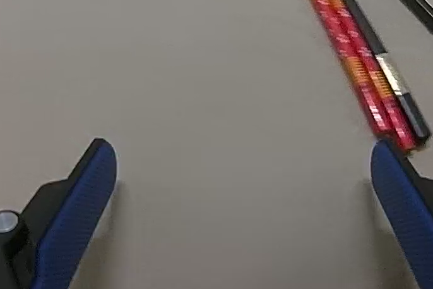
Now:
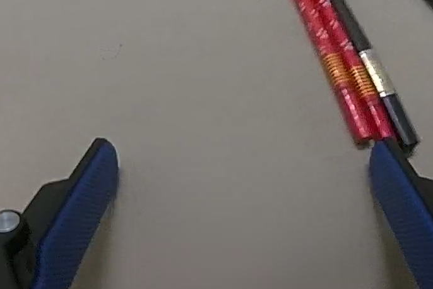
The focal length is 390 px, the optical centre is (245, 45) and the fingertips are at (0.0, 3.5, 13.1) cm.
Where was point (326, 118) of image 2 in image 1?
[337, 119]
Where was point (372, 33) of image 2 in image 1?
[385, 39]
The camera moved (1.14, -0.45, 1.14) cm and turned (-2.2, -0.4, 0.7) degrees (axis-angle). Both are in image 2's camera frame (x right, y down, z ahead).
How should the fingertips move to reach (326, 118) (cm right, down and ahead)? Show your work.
In image 1: (337, 119)
Lens distortion: too large to triangulate
Depth by eye ~ 12.1 cm
Right of the camera = (x - centre x) * depth / focal length = (326 - 245) * 12.1 / 390 = 2.5 cm
Down from the camera = (y - centre y) * depth / focal length = (118 - 45) * 12.1 / 390 = 2.3 cm
Offset = (right, down, depth) - fingertips = (2.5, 2.3, 12.1) - (0.0, 3.5, 13.1) = (2.5, -1.2, -1.0) cm
Between the fingers? maybe
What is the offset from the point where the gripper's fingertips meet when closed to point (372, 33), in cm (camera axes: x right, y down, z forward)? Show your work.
In image 1: (385, 39)
Lens distortion: too large to triangulate
Depth by eye ~ 14.2 cm
Right of the camera ~ 4.8 cm
Down from the camera ~ -0.5 cm
Offset = (right, down, depth) - fingertips = (4.8, -0.5, 14.2) - (0.0, 3.5, 13.1) = (4.8, -4.0, 1.1) cm
Between the fingers? no
